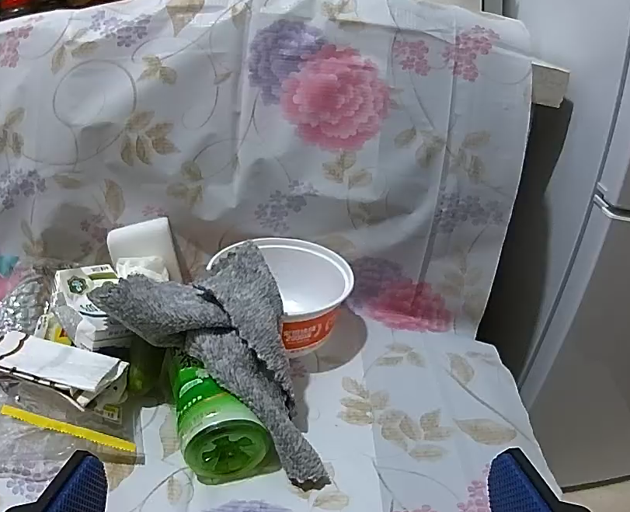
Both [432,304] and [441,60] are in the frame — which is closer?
[441,60]

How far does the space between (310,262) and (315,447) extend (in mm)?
213

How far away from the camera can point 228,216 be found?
1.686 ft

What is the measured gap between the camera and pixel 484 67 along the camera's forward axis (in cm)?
45.7

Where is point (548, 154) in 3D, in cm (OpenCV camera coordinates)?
(33.5, -15.6, 62.8)

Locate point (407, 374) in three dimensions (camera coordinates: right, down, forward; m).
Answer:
(0.092, 0.115, 0.455)

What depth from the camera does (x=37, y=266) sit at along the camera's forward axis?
0.50 metres

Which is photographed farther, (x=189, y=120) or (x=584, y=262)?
(x=584, y=262)

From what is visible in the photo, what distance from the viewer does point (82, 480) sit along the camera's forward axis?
0.290ft

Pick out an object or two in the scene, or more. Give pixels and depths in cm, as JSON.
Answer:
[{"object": "grey rag", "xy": [230, 315], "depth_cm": 36.1}]

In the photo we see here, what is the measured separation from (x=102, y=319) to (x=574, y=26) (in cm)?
67.4

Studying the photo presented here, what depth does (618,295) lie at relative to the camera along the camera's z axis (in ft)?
1.77

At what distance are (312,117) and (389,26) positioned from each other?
129 mm

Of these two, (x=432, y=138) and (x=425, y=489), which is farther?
(x=432, y=138)

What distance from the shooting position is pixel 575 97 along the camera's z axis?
0.55 meters

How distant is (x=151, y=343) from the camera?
39.4cm

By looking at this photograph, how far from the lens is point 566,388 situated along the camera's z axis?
2.065 feet

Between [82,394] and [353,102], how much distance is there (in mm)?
373
